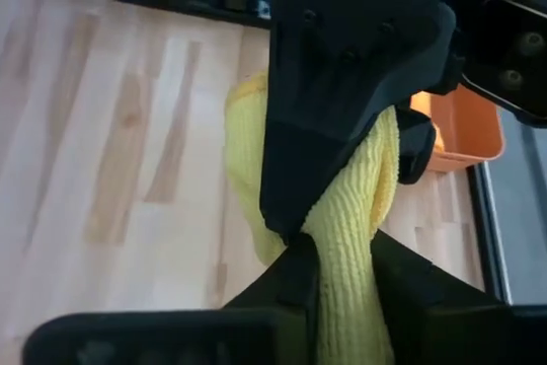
finger-to-yellow towel near (348, 213) gap (meters) = 0.022
